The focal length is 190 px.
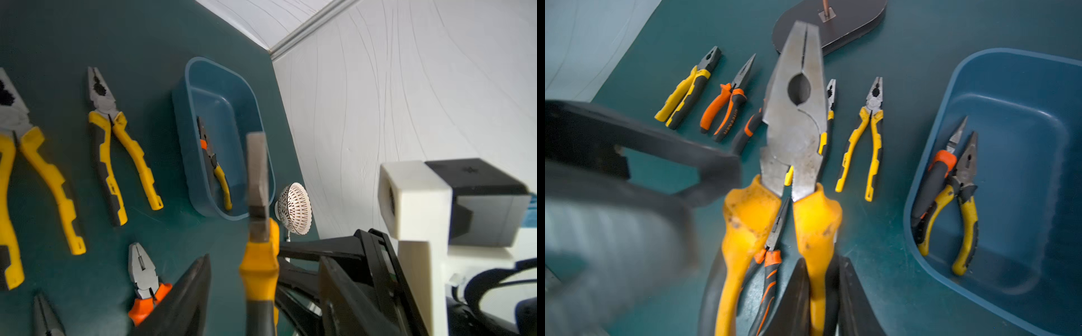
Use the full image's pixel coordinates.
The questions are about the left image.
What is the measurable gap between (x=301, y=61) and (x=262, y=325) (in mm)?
698

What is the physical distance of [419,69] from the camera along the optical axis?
1.567 ft

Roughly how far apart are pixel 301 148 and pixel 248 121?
327 millimetres

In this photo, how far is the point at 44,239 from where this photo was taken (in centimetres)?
17.0

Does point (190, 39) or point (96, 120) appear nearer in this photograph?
point (96, 120)

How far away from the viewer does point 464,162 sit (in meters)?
0.098

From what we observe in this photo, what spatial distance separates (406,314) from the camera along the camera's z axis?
11.3 cm

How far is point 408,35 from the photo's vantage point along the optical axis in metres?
0.485

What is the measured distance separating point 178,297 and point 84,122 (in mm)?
240

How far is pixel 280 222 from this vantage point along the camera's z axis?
46.4 centimetres

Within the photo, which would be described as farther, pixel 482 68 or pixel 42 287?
pixel 482 68

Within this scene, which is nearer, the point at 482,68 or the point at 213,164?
the point at 213,164

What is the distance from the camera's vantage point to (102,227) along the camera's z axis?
0.204 m

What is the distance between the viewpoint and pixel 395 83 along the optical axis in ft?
1.661

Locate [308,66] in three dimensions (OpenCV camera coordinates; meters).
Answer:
(0.145, -0.305, 0.636)

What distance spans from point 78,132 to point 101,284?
0.506ft

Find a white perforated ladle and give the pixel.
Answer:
(293,207)

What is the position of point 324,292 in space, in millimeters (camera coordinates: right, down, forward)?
(28, 58, 89)
